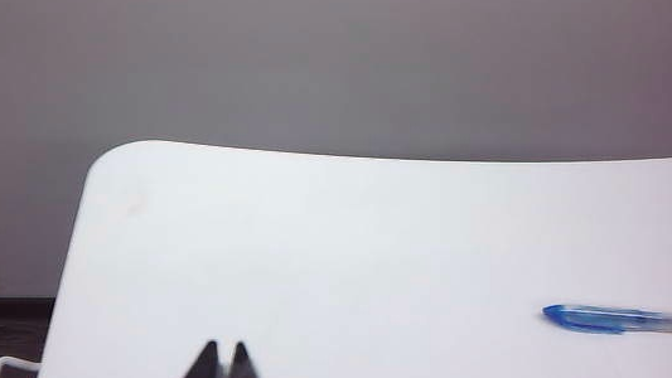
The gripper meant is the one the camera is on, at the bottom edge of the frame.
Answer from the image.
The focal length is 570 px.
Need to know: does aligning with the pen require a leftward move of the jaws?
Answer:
No
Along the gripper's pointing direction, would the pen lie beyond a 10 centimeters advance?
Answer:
Yes
